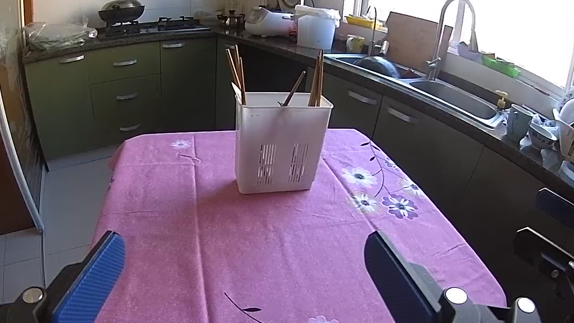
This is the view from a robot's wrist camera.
Could you check which is nearer to the camera, the white utensil holder at pixel (x=279, y=141) or the pink flowered cloth?
1) the pink flowered cloth
2) the white utensil holder
Answer:
1
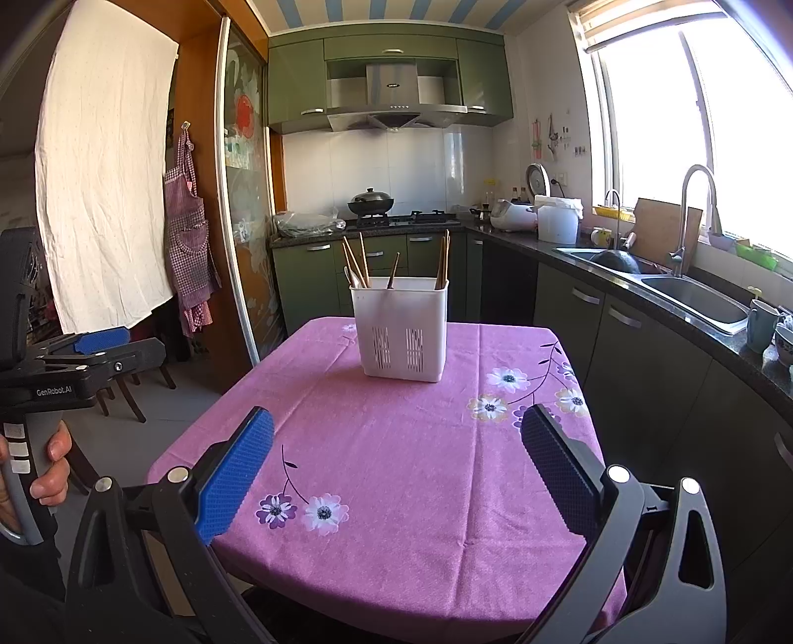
Could you check which is nearer to the camera, the pink flowered cloth or the apron?
1) the apron
2) the pink flowered cloth
Answer:
2
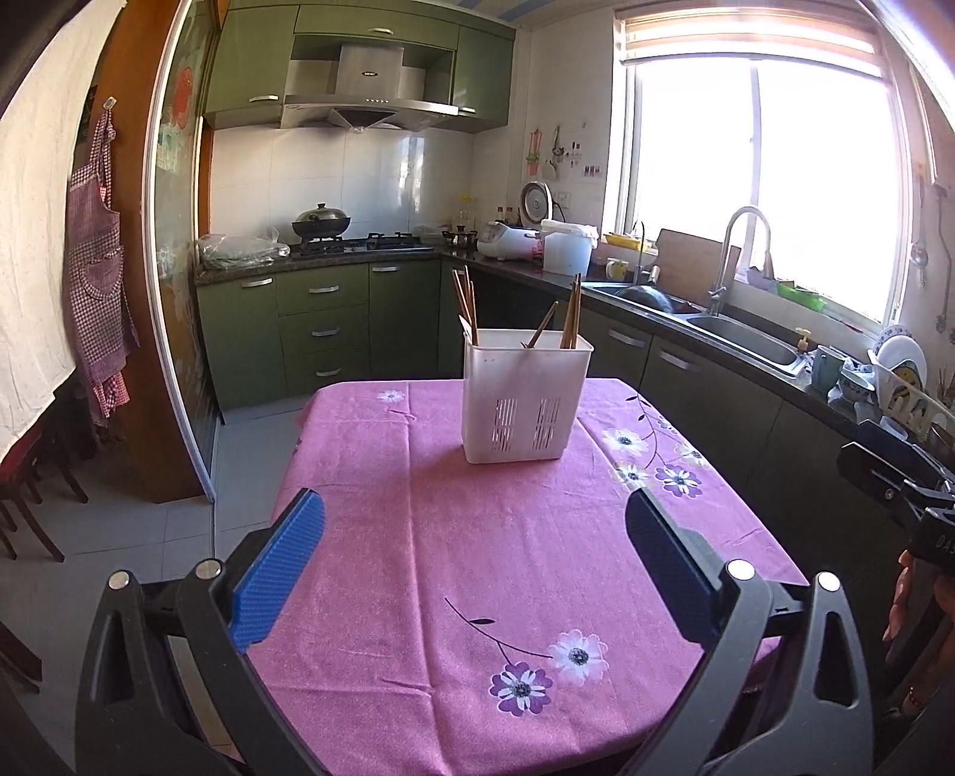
Could you check which is nearer to the camera, the pink flowered cloth or the white utensil holder at pixel (x=522, y=394)?
1) the white utensil holder
2) the pink flowered cloth
Answer:
2
